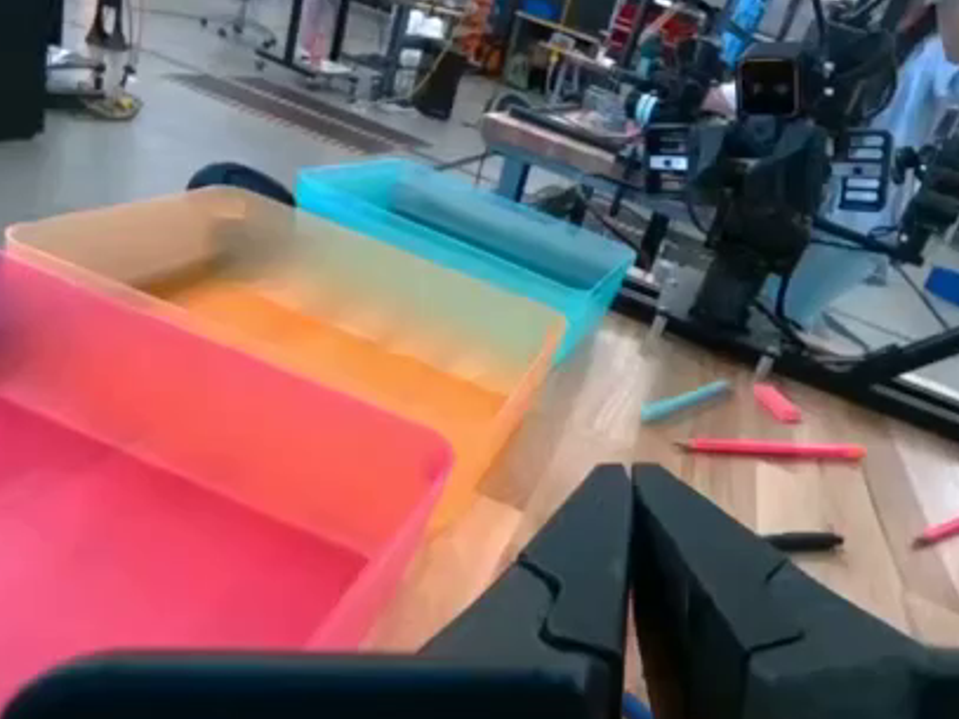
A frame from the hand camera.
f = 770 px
the pink bin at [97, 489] left or right of hand - Left
approach-axis distance from the gripper tips to the pink bin - 187 millimetres
